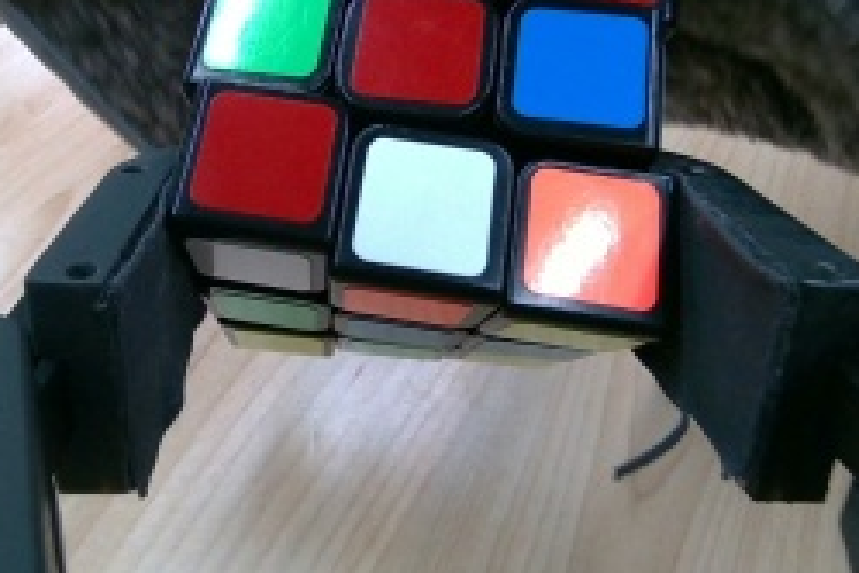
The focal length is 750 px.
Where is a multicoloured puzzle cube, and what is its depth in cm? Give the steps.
Position in the image: (422, 205)
Opposite edges: (196, 99), (658, 122)
Size in pixels = √((658 − 196)² + (122 − 99)²) = 463 px
Physical size ≈ 5.4 cm
Depth = focal length × physical size ÷ size in pixels = 750 × 5.4 ÷ 463 = 8.7 cm
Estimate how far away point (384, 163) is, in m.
0.09
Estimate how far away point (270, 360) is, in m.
0.23
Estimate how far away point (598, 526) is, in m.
0.18
